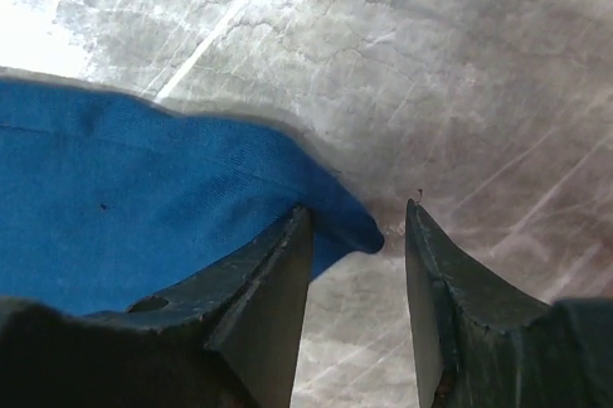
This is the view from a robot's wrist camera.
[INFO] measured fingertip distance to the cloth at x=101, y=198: 0.07 meters
